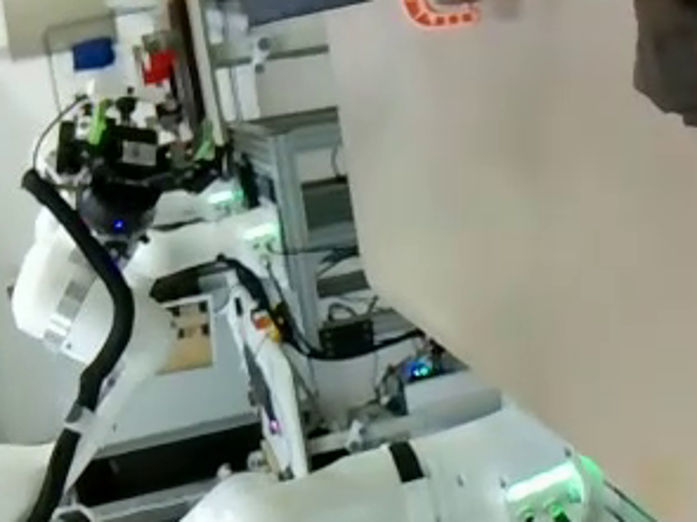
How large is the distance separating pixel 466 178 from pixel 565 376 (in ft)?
0.604

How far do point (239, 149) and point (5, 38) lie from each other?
3.452 meters

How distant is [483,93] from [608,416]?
0.241 metres

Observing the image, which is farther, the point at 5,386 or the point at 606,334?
the point at 5,386

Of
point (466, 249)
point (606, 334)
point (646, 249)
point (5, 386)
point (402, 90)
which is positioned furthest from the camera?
point (5, 386)

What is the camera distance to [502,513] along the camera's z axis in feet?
2.786

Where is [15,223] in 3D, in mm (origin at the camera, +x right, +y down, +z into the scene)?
(-2119, -261, 5240)

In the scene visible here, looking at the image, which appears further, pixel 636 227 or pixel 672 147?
pixel 636 227

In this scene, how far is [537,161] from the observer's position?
54.9cm

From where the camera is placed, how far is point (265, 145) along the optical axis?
2383mm

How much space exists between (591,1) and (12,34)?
5646mm

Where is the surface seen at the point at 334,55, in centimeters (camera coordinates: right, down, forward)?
(-1.6, -23.2, 95.9)

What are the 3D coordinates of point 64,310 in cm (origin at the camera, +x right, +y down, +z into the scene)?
(-27.6, 4.6, 81.0)

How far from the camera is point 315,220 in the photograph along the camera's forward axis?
238.7 cm

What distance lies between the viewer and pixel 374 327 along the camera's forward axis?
2.430m

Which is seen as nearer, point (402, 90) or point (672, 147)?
point (672, 147)

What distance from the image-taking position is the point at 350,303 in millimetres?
2464

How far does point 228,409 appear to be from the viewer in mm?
5523

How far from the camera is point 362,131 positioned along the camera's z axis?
91.4 centimetres

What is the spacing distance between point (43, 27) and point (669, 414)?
223.99 inches

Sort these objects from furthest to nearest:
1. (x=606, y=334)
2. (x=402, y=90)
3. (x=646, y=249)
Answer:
(x=402, y=90)
(x=606, y=334)
(x=646, y=249)

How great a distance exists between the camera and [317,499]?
2.700 ft

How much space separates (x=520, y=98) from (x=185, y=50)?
6.100 feet
